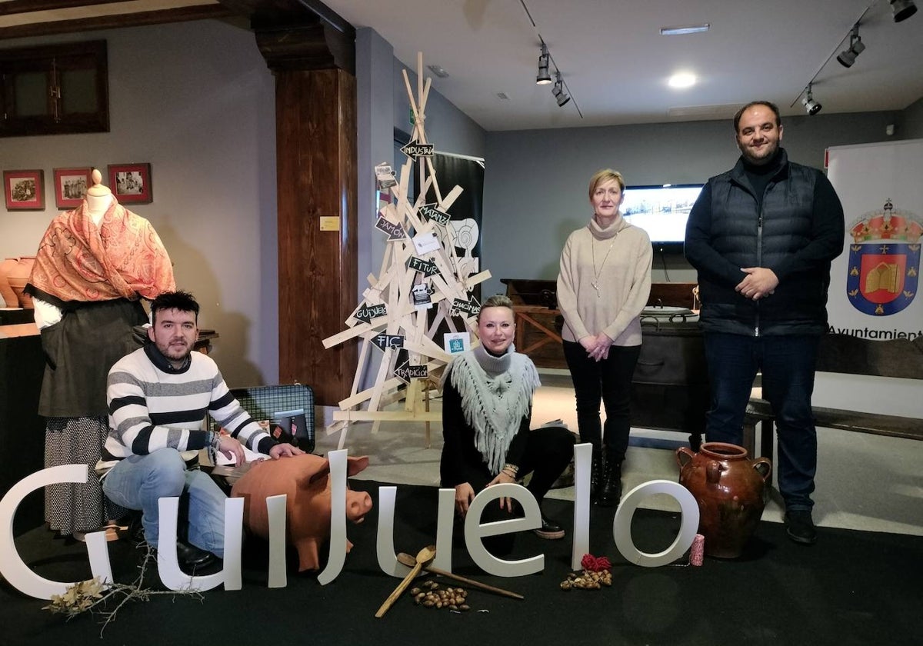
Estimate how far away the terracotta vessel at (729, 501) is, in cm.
194.6
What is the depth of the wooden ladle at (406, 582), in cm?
177.6
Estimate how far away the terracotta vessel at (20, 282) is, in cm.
360.5
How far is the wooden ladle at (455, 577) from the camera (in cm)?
177.6
